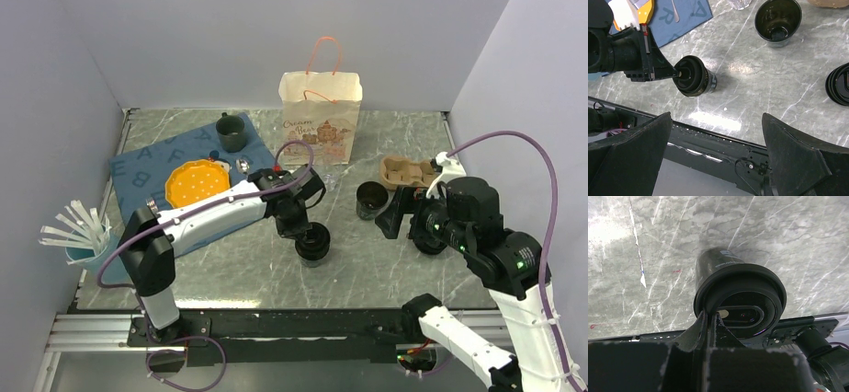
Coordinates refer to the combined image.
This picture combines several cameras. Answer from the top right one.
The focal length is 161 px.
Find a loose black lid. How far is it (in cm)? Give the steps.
Location: (839, 83)
Edge pixels: (837, 68), (837, 103)
Size in pixels = 103 - 68 = 35 px
Actual size ~ 7.4 cm
Depth = focal length * actual size / size in pixels = 161 * 7.4 / 35 = 34.0 cm
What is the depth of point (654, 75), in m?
0.31
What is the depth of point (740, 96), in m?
0.44
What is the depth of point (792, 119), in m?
0.40
